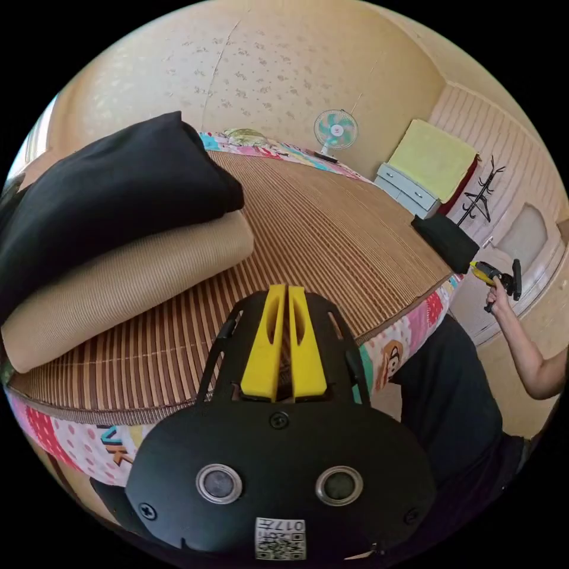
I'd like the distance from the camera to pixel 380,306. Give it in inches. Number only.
8.9

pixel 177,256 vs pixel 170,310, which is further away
pixel 170,310

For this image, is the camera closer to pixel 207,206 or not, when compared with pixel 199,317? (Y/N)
Y.

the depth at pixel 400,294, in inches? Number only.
10.2

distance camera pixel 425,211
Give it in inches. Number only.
52.6

